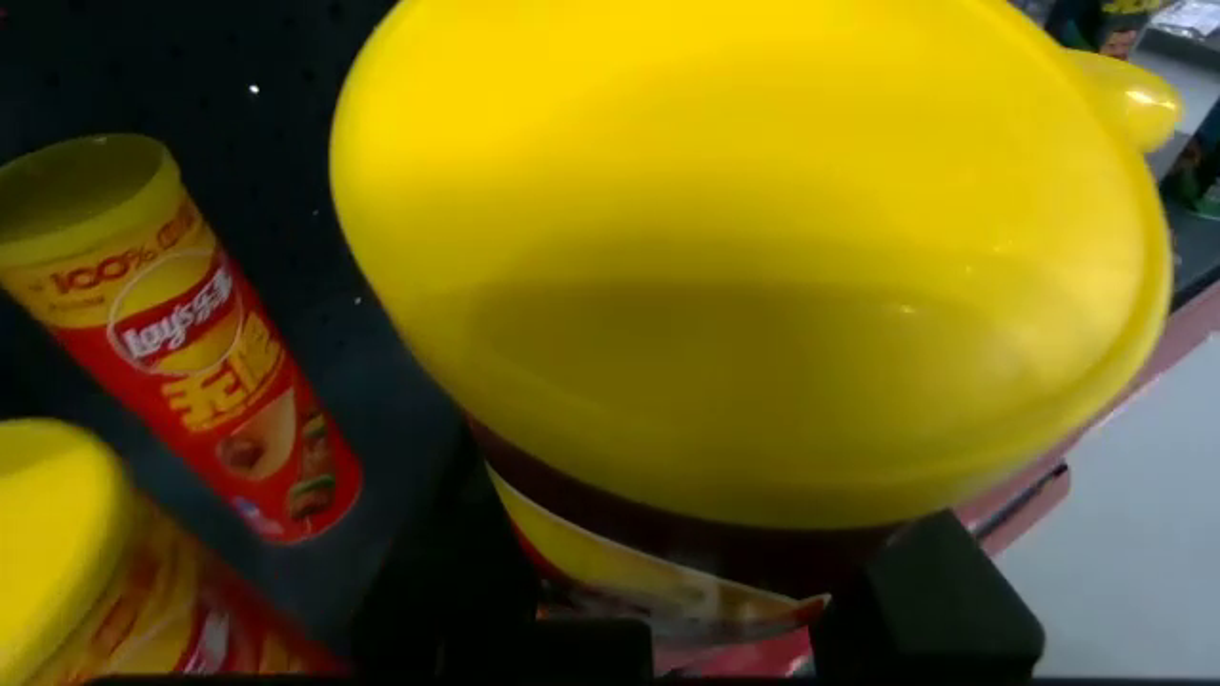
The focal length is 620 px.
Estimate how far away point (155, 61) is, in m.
0.296
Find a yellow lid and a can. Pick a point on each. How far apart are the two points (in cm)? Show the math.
Yellow lid: pixel (65, 494), depth ~ 11.6 cm
Can: pixel (121, 273), depth ~ 21.2 cm
Difference in the image plane ~ 8.5 cm
Depth difference = 21.2 - 11.6 = 9.6 cm
Straight-line distance = sqrt(difference in the image plane**2 + depth difference**2) = sqrt(8.5**2 + 9.6**2) = 12.8 cm
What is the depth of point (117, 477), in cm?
12.1
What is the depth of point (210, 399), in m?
0.257
